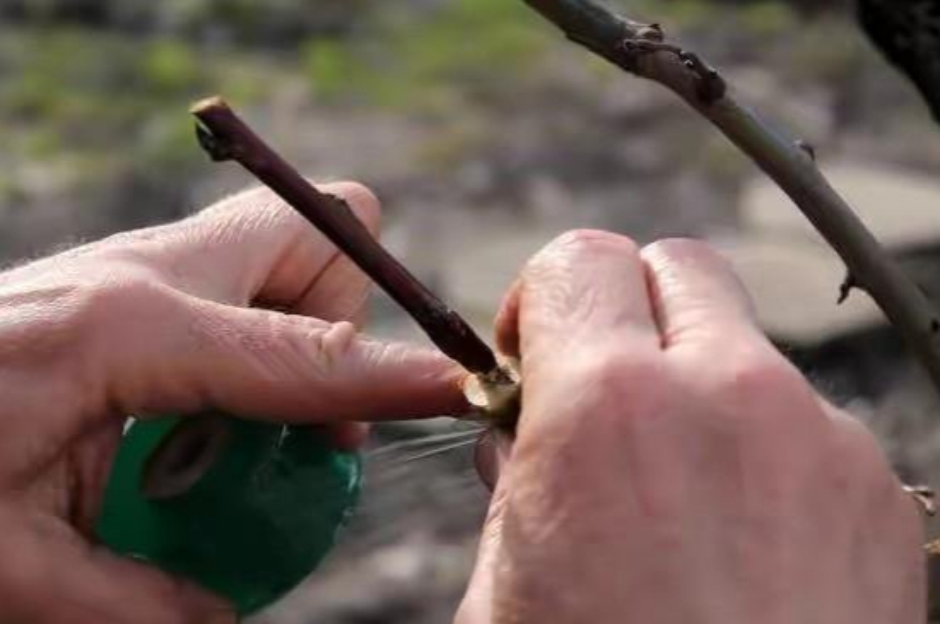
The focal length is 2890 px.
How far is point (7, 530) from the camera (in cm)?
57.7
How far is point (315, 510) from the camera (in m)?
0.61
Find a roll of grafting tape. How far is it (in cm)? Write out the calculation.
Pixel: (228, 503)
Edge pixels: (105, 496), (351, 510)
Span in the image = √((351 − 105)² + (510 − 496)²) = 246 px
Actual span ≈ 5.1 cm
Depth = focal length × actual span ÷ span in the image = 2890 × 5.1 ÷ 246 = 59.9 cm
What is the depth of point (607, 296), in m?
0.53
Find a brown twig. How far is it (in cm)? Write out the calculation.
Pixel: (342, 231)
Edge pixels: (195, 105), (499, 375)
Span in the image = √((499 − 195)² + (375 − 105)²) = 407 px
Actual span ≈ 7.7 cm
Depth = focal length × actual span ÷ span in the image = 2890 × 7.7 ÷ 407 = 54.7 cm
